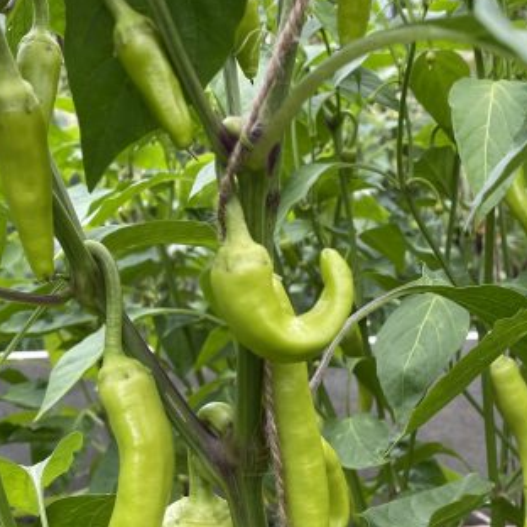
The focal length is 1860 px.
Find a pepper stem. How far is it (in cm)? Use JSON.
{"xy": [110, 298], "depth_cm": 65.3}
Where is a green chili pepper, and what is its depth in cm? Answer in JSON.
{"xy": [127, 507], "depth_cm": 64.0}
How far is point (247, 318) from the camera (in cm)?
63.1
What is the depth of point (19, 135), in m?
0.630
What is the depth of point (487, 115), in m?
0.899
